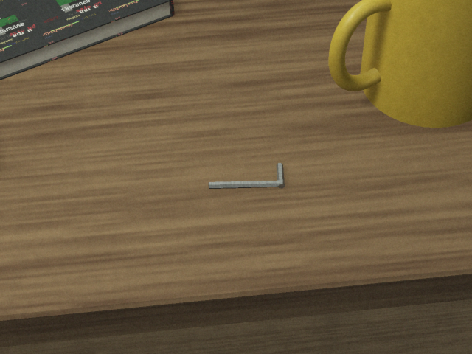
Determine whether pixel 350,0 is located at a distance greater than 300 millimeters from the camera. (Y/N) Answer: Y
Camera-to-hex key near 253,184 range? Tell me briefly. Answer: 513 millimeters or so.
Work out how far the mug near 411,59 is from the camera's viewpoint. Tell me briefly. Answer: Close to 513 millimeters.
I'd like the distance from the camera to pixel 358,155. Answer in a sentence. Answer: I'd say 532 millimeters.
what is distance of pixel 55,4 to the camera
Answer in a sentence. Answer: The camera is 615 millimeters from pixel 55,4.
